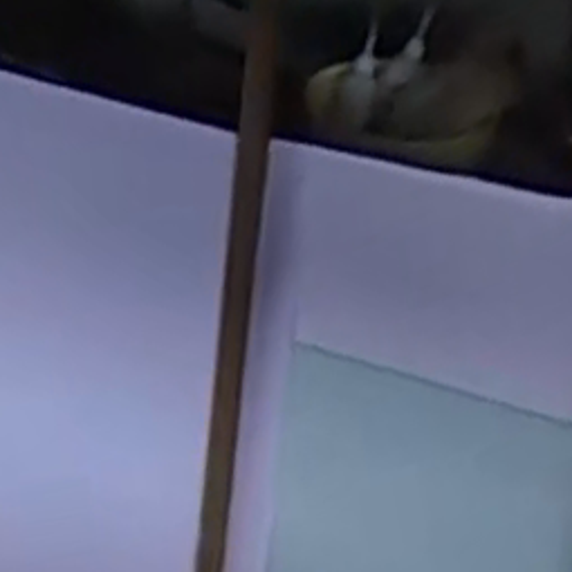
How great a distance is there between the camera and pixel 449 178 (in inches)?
39.50

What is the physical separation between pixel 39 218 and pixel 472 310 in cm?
40.6

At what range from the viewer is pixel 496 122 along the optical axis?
1.178m

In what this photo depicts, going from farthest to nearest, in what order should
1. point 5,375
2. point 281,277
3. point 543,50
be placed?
1. point 5,375
2. point 543,50
3. point 281,277

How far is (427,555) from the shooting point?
1.133m

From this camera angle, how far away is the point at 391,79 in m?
1.307

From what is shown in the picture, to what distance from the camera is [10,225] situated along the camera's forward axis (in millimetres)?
1240

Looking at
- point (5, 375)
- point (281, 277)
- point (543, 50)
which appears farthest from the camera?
point (5, 375)

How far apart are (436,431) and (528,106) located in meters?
0.281

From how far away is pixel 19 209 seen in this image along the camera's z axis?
1227 millimetres

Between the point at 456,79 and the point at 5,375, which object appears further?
the point at 5,375

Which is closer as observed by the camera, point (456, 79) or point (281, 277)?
point (281, 277)

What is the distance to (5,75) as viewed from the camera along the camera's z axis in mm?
1120

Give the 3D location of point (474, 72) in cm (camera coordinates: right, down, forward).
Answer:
(15.5, -17.5, 117.7)

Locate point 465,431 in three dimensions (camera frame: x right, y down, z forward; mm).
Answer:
(136, 111, 1081)

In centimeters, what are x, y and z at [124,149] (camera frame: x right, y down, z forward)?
(-12.9, -11.0, 116.7)

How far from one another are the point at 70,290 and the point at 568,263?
1.631 ft

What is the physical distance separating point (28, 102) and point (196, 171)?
0.144m

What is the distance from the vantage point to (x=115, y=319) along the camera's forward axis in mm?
1338

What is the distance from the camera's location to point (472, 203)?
997mm

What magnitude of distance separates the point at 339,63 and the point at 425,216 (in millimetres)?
285

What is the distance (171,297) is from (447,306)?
359 mm
